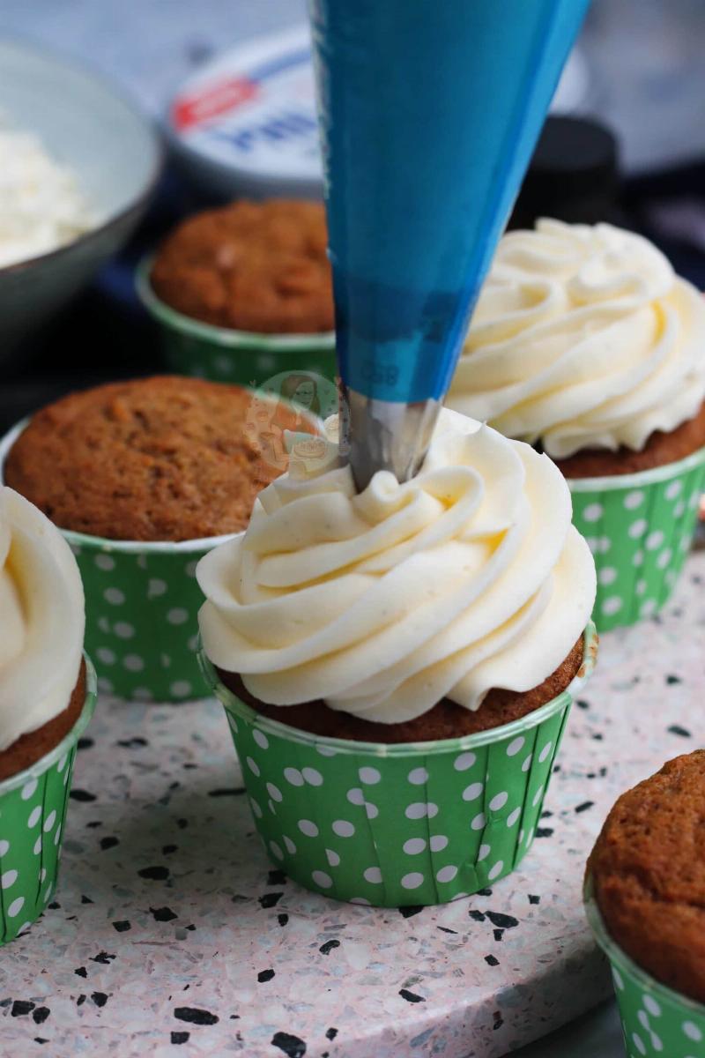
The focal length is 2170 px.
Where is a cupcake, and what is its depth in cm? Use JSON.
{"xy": [404, 665], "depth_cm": 37.0}
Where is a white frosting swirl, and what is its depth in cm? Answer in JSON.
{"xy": [403, 581], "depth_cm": 37.1}
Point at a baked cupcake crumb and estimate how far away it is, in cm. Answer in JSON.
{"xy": [420, 725], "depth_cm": 37.8}
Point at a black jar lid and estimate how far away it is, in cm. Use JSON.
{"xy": [570, 174], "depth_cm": 53.4}
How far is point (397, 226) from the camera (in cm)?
33.1
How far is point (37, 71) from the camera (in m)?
0.606
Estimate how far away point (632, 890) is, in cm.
35.7
